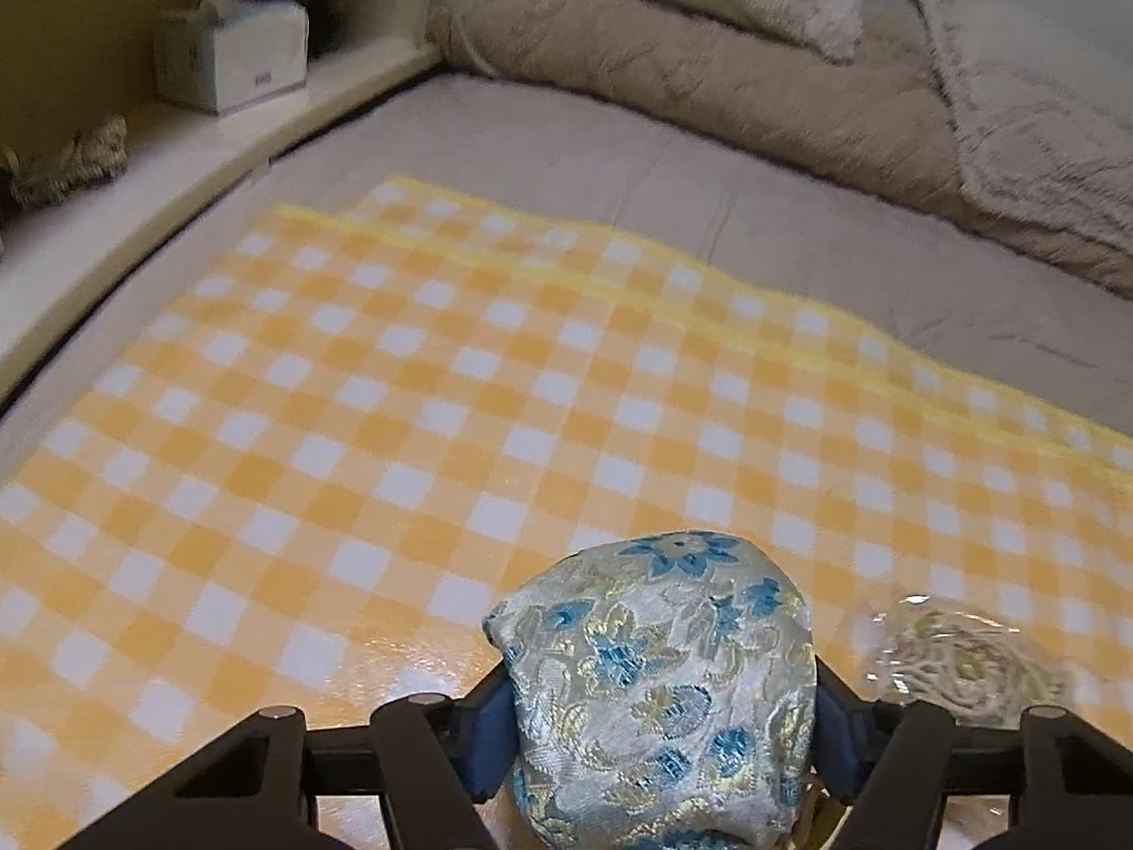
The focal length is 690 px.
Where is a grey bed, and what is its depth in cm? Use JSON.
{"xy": [757, 209], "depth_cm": 47.7}
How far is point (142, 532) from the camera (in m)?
0.197
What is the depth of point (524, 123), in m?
0.489
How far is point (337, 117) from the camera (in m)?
0.431
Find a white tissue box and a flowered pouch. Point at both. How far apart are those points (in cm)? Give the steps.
White tissue box: at (232, 49), depth: about 34.5 cm
Flowered pouch: at (666, 685), depth: about 11.9 cm
Gap in the image plane: about 49.4 cm
Depth gap = 34.5 - 11.9 = 22.6 cm
Total distance = sqrt(gap in the image plane^2 + depth gap^2) = sqrt(49.4^2 + 22.6^2) = 54.3 cm
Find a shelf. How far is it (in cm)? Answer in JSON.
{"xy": [206, 128], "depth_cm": 35.8}
